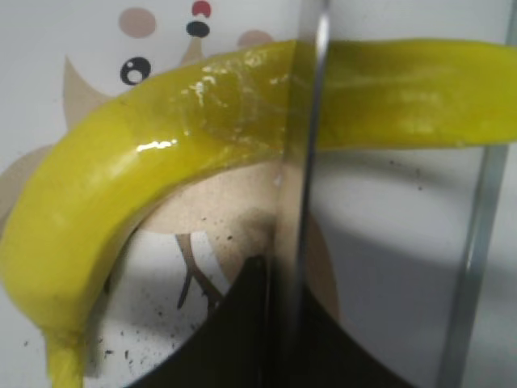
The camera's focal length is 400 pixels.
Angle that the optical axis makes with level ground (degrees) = 87
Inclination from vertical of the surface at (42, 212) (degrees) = 81
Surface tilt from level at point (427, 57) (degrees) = 22
